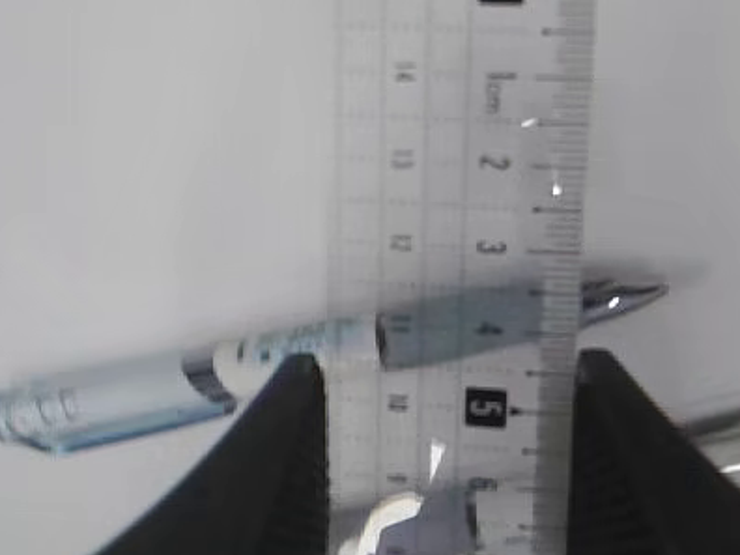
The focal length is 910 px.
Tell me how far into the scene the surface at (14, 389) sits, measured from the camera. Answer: 196 millimeters
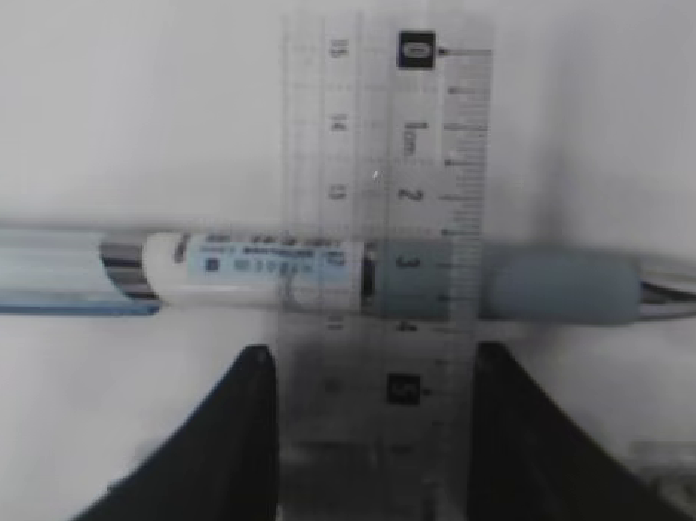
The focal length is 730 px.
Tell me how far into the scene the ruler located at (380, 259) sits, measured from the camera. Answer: 111 millimeters
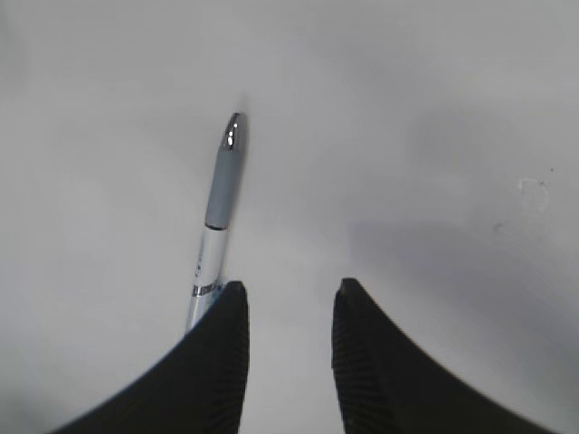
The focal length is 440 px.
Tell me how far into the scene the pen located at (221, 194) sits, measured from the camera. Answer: 206 millimeters
